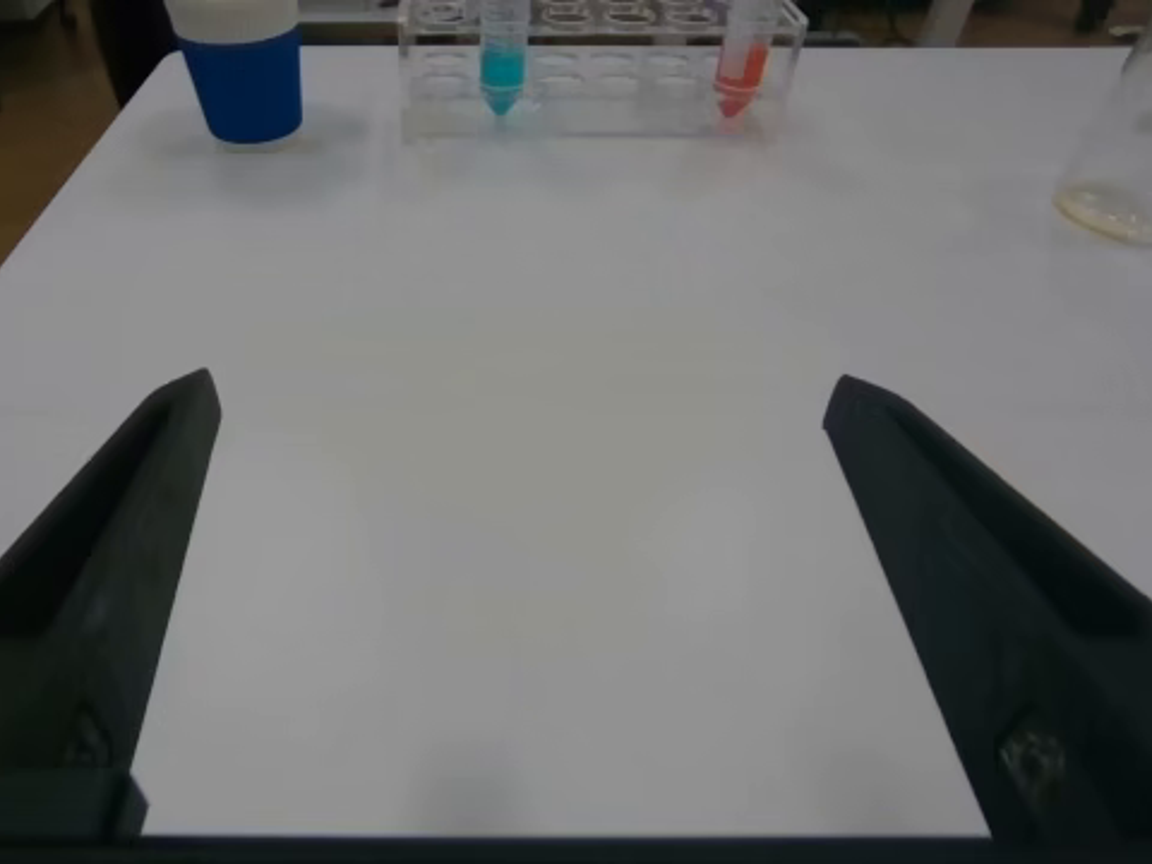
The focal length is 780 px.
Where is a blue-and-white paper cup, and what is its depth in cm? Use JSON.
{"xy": [238, 34], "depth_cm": 42.5}
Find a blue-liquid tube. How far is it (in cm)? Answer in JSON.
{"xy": [500, 80], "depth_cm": 46.4}
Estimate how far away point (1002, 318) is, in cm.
36.6
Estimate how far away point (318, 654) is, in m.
0.246
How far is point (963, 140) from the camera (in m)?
0.495
